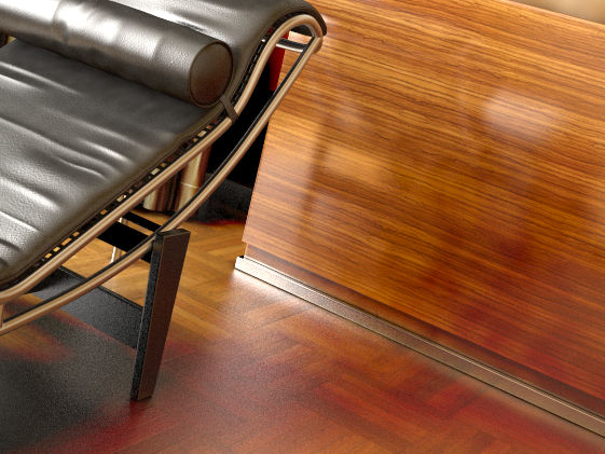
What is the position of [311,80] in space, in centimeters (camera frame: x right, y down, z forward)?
(2, -38, 247)

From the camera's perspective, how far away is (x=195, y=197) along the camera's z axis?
185 centimetres

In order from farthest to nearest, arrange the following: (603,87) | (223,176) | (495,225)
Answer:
1. (495,225)
2. (603,87)
3. (223,176)

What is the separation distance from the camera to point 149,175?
5.69 feet

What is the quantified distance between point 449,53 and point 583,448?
37.7 inches

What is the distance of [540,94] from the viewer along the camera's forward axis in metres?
2.14

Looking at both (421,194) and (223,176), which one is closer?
(223,176)

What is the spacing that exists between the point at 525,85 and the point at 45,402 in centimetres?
122

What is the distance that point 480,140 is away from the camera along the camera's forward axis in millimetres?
2234

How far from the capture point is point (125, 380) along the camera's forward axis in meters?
1.94

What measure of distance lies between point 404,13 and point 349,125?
12.6 inches

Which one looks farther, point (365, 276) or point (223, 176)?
point (365, 276)

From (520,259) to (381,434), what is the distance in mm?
554

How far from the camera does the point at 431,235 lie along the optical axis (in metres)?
2.34

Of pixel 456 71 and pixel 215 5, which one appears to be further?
pixel 456 71

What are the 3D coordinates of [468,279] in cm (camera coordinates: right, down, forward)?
(40, 13, 230)

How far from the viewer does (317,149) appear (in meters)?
2.49

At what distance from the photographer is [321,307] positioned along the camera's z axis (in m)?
2.55

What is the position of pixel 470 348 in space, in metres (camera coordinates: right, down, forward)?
(0.42, 0.30, 2.34)

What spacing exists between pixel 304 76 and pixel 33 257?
1111mm

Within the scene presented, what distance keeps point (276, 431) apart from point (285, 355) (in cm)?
36

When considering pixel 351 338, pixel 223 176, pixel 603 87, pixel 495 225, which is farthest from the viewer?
pixel 351 338

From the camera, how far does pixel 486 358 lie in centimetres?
233
